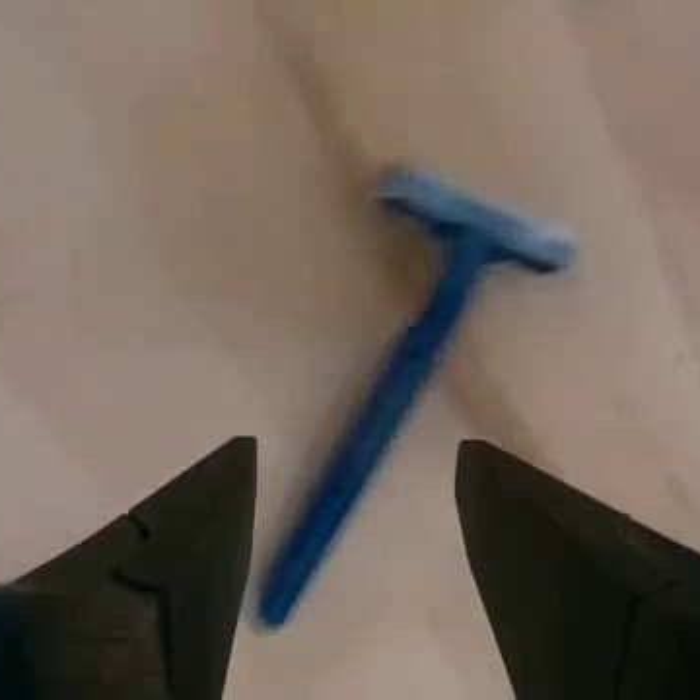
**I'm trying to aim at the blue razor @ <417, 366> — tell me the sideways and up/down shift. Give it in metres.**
right: 0.013 metres / up: 0.004 metres

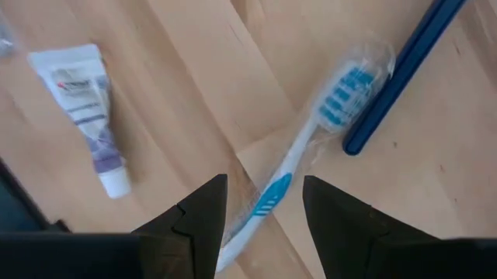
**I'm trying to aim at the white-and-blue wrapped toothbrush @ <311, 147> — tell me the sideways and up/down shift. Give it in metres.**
right: 0.027 metres / up: 0.001 metres

